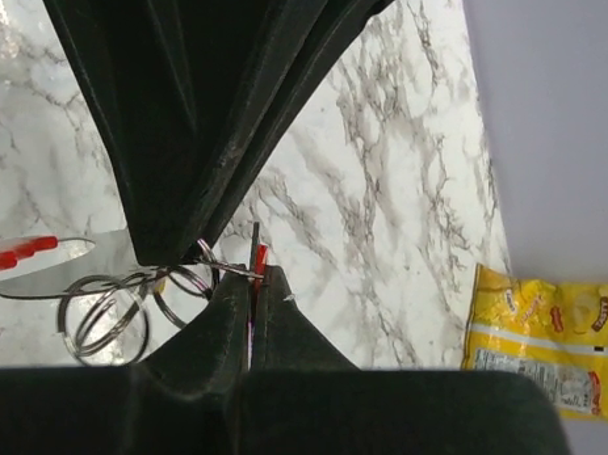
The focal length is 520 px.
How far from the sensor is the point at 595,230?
62.0 centimetres

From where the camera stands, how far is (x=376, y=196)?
1.922ft

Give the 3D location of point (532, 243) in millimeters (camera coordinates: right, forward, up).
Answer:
(299, 690, -20)

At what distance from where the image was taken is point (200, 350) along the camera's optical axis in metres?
0.086

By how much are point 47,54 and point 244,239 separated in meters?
0.233

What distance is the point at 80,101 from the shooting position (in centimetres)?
40.9

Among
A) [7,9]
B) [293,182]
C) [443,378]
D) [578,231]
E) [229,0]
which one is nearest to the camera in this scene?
[443,378]

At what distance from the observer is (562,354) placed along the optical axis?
0.642 metres

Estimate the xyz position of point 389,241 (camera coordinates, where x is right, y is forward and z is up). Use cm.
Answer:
(9.7, 59.8, -1.6)

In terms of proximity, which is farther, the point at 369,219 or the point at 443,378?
the point at 369,219

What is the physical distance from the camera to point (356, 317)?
1.886 feet

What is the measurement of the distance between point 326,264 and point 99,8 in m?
0.448

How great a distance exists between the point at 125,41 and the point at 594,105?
59.4cm

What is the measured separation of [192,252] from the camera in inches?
5.19

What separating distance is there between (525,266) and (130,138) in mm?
684

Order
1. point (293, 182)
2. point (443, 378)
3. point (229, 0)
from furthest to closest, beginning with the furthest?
point (293, 182)
point (229, 0)
point (443, 378)

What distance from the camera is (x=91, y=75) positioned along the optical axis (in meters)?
0.116

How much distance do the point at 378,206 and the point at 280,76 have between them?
0.483 metres

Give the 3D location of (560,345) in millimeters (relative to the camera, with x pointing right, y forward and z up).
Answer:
(312, 646, -144)

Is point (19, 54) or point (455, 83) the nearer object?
point (19, 54)

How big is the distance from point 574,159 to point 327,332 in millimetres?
355

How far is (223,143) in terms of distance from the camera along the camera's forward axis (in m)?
0.113

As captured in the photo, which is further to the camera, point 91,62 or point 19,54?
point 19,54
